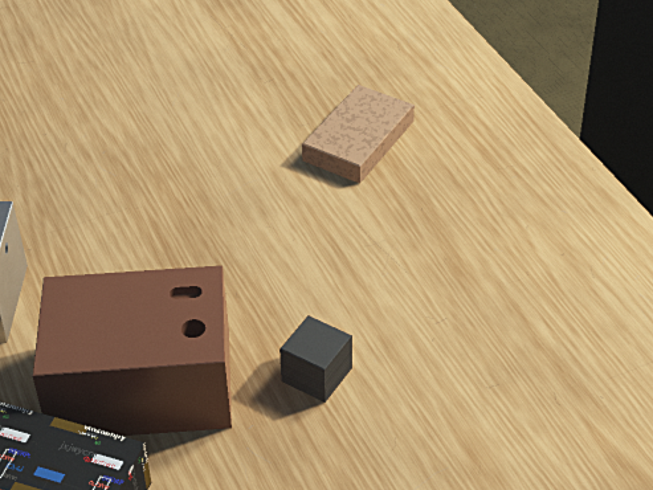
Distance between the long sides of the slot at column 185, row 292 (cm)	0.9
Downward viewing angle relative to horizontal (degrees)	45
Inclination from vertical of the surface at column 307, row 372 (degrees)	0
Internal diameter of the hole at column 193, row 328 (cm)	1.3
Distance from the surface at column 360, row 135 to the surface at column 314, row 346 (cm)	19.0
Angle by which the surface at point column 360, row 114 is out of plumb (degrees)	90
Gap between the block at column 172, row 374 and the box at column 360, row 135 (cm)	14.4
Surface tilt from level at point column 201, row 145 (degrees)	0
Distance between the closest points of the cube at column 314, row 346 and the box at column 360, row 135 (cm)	13.9
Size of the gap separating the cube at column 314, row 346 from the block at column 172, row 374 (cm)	2.8
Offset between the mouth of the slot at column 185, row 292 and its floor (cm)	0.5
